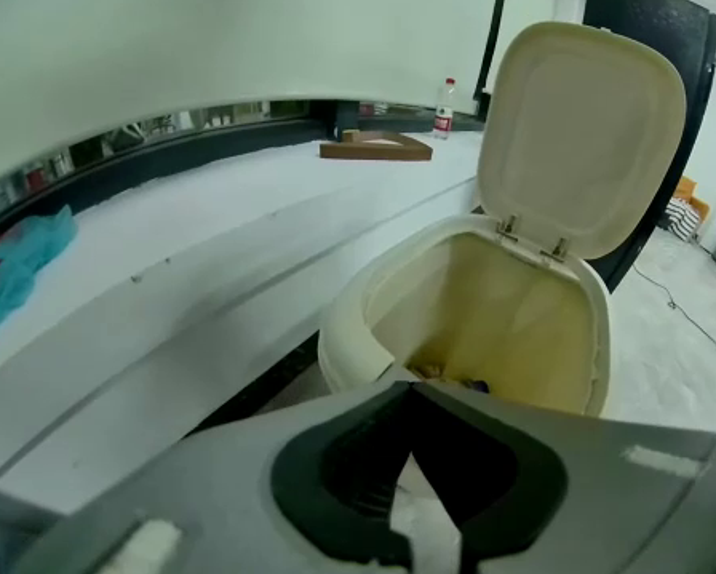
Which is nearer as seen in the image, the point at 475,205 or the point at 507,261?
the point at 507,261

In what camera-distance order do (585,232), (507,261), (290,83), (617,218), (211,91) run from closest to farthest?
(617,218) → (585,232) → (507,261) → (211,91) → (290,83)

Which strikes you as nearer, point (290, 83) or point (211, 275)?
point (211, 275)

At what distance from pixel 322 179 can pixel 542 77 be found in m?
0.330

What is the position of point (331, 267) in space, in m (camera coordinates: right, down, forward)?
(-0.048, -0.034, 0.435)

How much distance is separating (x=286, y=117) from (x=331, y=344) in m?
0.625

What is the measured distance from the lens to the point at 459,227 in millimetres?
257

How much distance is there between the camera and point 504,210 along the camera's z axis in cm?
24.5

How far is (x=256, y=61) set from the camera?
0.307 m

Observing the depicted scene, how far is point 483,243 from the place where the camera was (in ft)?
0.858

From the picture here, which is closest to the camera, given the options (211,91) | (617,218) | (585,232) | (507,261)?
(617,218)

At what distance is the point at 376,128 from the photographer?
27.06 inches

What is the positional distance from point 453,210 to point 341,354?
76.6 cm

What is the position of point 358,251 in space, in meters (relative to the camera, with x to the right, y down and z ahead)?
(0.001, -0.069, 0.470)

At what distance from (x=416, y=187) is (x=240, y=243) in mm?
389

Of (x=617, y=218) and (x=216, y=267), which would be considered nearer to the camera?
(x=617, y=218)

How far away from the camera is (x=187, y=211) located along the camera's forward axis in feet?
0.932

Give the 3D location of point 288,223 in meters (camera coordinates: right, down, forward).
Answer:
(-0.093, -0.082, 0.312)

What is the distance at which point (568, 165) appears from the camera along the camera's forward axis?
6.72 inches

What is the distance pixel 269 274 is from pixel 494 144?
0.325m

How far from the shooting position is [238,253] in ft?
0.914

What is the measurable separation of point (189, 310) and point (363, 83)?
0.589 meters

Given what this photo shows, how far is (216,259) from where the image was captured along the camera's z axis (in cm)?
26.1
